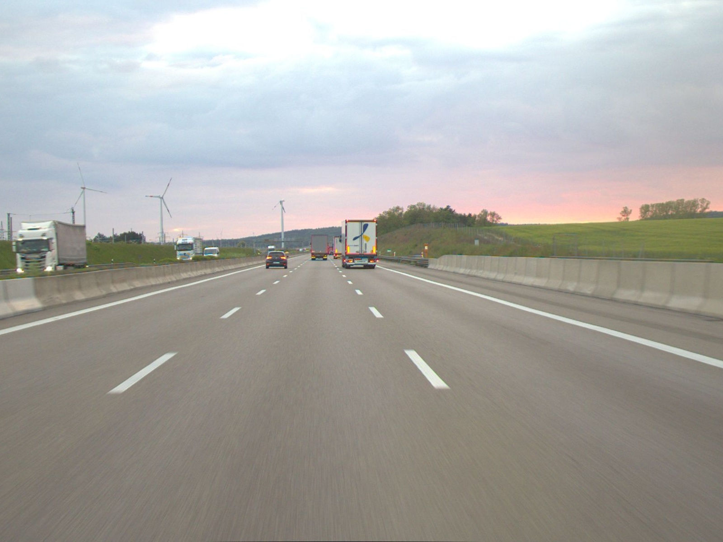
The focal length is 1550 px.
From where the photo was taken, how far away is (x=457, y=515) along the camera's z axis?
899 cm

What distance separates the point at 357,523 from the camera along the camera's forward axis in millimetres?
8793

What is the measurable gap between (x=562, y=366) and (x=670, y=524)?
37.7 ft

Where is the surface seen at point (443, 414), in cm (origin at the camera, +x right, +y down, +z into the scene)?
(77, 134, 1459)

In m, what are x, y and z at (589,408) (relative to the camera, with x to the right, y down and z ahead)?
(2.22, 1.33, 15.09)

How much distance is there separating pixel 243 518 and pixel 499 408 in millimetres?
6517

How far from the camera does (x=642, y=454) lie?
11.8m

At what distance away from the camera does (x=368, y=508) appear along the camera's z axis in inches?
366

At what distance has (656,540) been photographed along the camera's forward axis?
8.39 metres

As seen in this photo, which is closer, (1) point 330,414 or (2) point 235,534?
(2) point 235,534

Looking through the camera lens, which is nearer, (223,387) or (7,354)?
(223,387)

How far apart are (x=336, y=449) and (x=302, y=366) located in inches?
323

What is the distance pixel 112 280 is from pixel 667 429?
37.0 metres

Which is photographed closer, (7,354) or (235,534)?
(235,534)

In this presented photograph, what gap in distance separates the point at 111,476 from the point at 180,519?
1.78m

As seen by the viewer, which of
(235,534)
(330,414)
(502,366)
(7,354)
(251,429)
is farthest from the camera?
(7,354)

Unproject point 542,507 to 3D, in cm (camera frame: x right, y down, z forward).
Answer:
(110, 143, 942)

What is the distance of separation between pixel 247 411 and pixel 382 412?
51.0 inches

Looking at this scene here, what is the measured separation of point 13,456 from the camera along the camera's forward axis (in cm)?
1157

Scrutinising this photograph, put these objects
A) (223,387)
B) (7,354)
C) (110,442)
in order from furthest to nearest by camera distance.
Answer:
(7,354) > (223,387) > (110,442)

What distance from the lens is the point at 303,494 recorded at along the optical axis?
32.2 ft

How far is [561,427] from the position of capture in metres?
13.6

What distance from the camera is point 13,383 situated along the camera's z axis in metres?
18.0
